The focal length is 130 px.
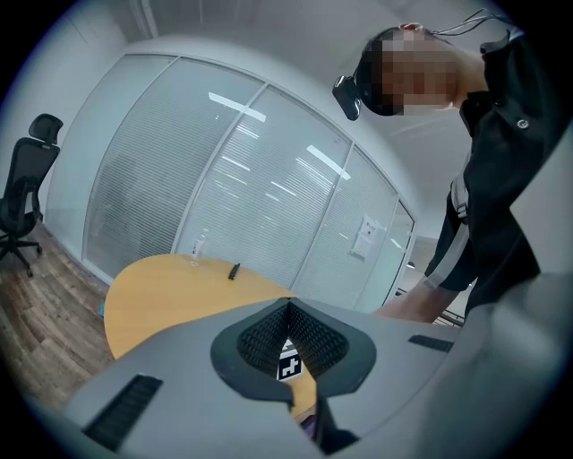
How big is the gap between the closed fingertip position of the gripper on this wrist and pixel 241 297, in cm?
65.3

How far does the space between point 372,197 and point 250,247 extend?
5.144 ft

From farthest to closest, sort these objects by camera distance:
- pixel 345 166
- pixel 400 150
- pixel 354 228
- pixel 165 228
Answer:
pixel 400 150 > pixel 354 228 > pixel 345 166 > pixel 165 228

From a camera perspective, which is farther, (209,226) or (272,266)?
(272,266)

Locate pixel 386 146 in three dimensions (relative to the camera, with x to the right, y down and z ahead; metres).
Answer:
(1.487, -1.247, 1.555)

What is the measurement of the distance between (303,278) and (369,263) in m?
1.013

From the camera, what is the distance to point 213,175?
940 millimetres

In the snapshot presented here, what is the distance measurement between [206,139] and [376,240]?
220.3 centimetres

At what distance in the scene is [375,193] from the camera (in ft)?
5.051

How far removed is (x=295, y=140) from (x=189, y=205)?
1.071 m

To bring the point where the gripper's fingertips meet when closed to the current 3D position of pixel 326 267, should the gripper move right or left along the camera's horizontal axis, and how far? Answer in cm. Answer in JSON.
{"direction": "right", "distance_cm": 41.8}

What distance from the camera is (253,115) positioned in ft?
3.184

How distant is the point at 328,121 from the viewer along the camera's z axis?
118.6 centimetres

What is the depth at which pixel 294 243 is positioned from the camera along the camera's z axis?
48.42 inches

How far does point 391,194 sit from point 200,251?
2366mm

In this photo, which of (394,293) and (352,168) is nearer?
(352,168)

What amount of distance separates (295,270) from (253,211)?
669 mm

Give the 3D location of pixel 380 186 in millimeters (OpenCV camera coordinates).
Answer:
(1279, -586, 1572)

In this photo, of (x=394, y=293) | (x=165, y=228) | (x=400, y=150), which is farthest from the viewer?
(x=394, y=293)

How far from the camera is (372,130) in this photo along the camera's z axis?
4.741 ft

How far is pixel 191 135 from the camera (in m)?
0.830

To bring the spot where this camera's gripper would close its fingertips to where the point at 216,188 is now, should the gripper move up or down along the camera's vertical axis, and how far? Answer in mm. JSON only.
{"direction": "up", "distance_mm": 376}

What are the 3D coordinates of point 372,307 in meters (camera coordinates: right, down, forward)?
(1.446, 1.294, 1.861)

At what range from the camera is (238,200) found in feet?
3.372

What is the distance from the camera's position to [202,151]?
887mm

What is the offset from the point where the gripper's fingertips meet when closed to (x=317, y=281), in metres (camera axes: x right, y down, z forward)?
(0.321, 0.503, 1.265)

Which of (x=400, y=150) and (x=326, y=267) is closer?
(x=326, y=267)
